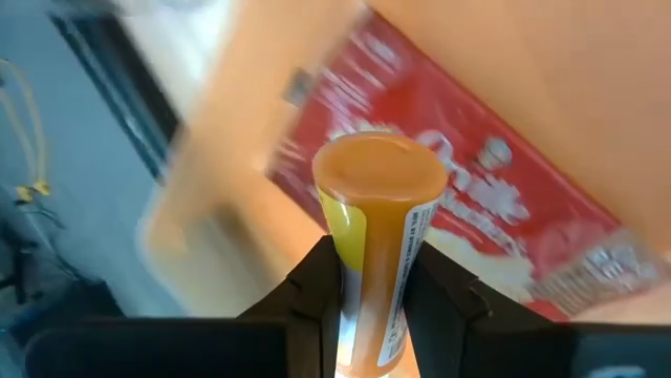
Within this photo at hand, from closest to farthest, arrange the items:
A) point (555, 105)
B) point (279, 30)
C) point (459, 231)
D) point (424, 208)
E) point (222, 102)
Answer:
point (424, 208), point (555, 105), point (459, 231), point (279, 30), point (222, 102)

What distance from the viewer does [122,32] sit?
0.219 meters

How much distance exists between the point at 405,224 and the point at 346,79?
10.6 centimetres

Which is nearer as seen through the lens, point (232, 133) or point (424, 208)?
point (424, 208)

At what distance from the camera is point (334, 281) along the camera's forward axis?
76 mm

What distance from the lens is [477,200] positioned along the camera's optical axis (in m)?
0.145

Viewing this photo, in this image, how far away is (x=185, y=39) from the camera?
202 mm

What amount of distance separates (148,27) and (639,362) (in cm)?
26.1

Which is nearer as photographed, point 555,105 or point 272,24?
point 555,105

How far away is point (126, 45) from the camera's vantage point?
219 millimetres

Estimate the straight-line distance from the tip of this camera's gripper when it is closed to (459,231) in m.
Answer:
0.062

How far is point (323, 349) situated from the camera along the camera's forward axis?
6.6 cm

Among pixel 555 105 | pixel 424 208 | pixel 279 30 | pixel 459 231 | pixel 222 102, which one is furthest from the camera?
pixel 222 102

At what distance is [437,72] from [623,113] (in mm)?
70

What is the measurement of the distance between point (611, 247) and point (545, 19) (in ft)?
0.296

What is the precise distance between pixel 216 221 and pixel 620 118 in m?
0.229

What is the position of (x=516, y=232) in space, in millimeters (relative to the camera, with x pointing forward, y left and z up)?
(142, -74, -17)

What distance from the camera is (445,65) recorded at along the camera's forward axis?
145 mm

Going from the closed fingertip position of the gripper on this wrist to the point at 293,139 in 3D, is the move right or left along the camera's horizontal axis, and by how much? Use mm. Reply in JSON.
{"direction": "left", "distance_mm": 35}

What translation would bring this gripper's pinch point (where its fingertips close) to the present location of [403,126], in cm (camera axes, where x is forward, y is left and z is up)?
(4.2, -1.9, 4.9)

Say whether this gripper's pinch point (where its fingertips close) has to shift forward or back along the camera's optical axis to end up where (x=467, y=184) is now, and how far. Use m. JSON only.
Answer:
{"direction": "forward", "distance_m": 0.036}

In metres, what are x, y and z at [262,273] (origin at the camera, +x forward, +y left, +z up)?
(0.235, 0.053, -0.056)

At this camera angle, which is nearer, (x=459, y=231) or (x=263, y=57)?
(x=459, y=231)

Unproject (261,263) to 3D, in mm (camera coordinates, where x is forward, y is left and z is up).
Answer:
(232, 53, -48)

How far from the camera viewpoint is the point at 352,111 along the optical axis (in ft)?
0.529

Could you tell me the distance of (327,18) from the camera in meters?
0.161

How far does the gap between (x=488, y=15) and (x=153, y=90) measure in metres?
0.199
